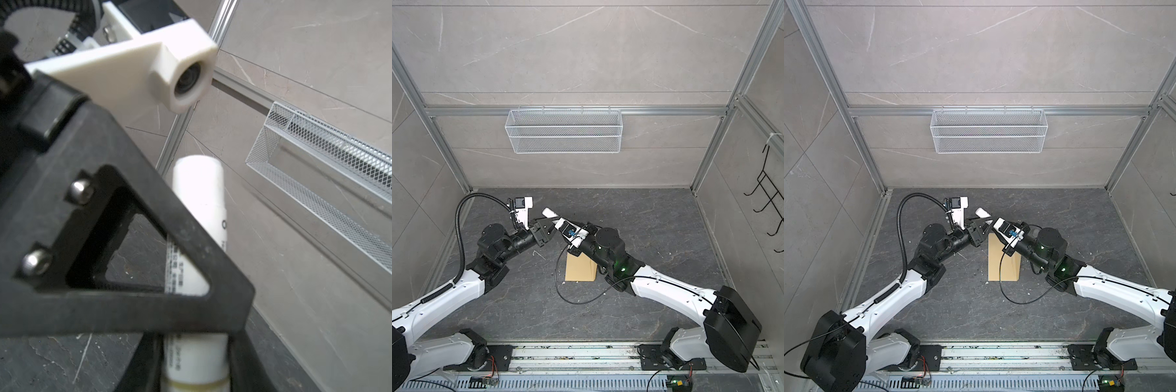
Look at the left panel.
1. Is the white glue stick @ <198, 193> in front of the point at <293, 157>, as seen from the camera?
yep
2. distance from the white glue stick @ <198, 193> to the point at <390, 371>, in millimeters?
582
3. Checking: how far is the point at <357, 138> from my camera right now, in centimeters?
41.7
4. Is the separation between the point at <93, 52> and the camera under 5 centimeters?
nope
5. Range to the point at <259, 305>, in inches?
23.0
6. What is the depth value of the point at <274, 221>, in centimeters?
56.5
